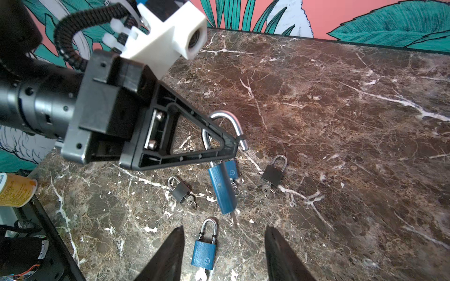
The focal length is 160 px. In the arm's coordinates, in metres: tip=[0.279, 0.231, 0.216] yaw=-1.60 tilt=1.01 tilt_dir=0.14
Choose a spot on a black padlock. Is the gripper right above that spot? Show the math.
Black padlock: pixel (180, 191)
Going straight down, the gripper lands at: (252, 239)
Offset right in the image: about -0.135 m
Offset up in the image: about 0.081 m
Image right, in the arm's axes = (cos(yaw), sin(yaw)) = (cos(-1.60), sin(-1.60)) = (-0.029, -1.000)
Image up, in the arm's axes = (-sin(yaw), cos(yaw)) = (1.000, -0.029)
Move = offset right * image right + offset up * image up = -0.135 * (-0.029, -1.000) + 0.081 * (1.000, -0.029) = (0.085, 0.133) m
New position = tip + move = (0.279, 0.231) + (0.085, 0.133) = (0.364, 0.364) m
Distance to move = sqrt(0.085^2 + 0.133^2) = 0.158 m
Lined up (within 0.02 m)? 0.158 >= 0.02, so no
